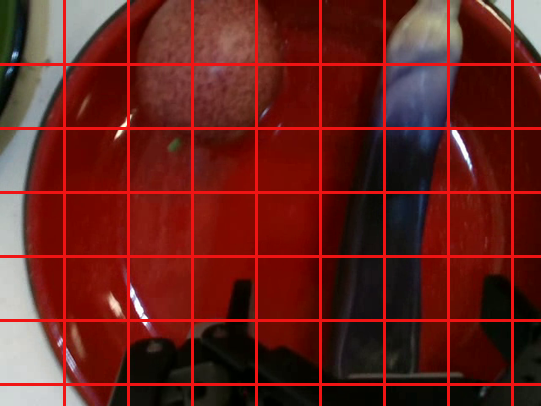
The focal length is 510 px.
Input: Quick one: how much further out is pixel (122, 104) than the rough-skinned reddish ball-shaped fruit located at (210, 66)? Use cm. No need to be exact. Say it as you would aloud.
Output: Five centimetres
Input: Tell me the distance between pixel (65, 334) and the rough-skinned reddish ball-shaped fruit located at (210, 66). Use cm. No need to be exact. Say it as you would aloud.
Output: Fourteen centimetres
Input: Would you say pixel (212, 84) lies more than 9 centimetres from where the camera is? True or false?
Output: True
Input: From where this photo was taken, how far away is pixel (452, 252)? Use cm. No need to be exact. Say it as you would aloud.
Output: Twenty-five centimetres
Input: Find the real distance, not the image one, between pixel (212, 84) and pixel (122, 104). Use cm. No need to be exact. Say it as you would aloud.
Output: Seven centimetres
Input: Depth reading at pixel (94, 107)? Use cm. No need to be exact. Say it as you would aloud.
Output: Twenty-four centimetres
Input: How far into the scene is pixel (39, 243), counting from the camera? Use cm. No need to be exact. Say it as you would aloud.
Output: Twenty-five centimetres
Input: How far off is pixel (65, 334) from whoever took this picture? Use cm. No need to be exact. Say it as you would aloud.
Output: Twenty-four centimetres
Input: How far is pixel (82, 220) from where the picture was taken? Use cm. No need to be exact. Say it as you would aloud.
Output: Twenty-six centimetres
